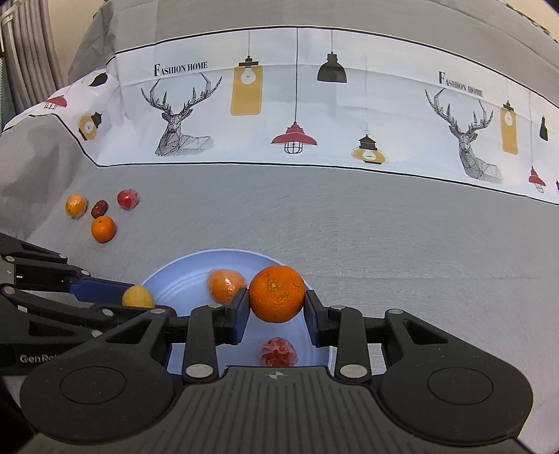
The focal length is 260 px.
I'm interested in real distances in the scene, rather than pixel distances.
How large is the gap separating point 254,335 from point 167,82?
544 millimetres

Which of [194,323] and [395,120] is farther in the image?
[395,120]

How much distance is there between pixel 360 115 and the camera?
1.473ft

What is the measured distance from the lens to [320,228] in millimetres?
327

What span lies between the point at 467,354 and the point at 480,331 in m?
0.247

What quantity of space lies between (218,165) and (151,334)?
1.280 feet

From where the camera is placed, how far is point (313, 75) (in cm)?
43.9

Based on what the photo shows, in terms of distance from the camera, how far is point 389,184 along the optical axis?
0.387 m

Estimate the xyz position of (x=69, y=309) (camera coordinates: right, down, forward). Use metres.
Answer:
(-0.112, 0.041, 0.103)

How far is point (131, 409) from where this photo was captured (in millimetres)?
38

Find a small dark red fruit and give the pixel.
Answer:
[170,310]

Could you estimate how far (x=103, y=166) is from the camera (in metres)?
0.450

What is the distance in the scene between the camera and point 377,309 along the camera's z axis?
24.9 centimetres

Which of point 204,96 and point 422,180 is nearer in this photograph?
point 422,180

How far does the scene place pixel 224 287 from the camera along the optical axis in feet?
0.781

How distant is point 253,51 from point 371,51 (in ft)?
0.787

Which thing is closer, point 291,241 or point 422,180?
point 291,241

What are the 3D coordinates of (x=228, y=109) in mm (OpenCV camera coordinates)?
(-98, -248, 476)
